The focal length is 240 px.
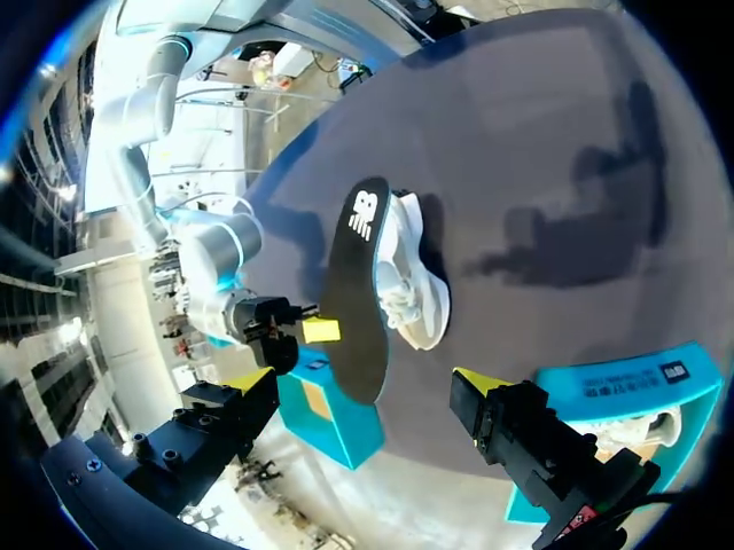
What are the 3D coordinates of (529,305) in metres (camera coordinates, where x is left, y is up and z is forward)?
(-0.257, -0.039, 0.316)

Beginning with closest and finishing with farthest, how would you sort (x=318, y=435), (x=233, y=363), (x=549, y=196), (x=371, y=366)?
(x=371, y=366) < (x=549, y=196) < (x=318, y=435) < (x=233, y=363)

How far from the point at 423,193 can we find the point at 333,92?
163.1 cm

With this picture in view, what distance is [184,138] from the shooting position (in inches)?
88.68

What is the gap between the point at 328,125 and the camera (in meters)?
0.513

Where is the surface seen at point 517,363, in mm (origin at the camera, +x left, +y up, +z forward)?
(-261, -142, 338)

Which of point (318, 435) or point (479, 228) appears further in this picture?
point (318, 435)

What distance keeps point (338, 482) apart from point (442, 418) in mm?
3572

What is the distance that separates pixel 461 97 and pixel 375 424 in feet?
2.568

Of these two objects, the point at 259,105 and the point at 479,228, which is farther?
the point at 259,105

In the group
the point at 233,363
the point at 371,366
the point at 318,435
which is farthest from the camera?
the point at 233,363

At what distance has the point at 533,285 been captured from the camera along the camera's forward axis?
307 mm

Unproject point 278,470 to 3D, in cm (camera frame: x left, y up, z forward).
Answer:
(244.1, -532.3, 492.9)

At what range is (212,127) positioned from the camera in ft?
7.775

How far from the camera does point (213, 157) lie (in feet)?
9.603

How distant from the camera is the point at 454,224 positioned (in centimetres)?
37.8

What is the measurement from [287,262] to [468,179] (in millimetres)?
578

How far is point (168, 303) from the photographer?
210.44 inches

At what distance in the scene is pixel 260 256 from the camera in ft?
2.812

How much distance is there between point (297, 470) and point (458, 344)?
5.331 meters

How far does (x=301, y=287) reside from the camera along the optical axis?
70.5 cm

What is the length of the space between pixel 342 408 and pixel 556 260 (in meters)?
0.529

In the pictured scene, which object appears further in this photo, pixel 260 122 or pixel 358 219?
pixel 260 122
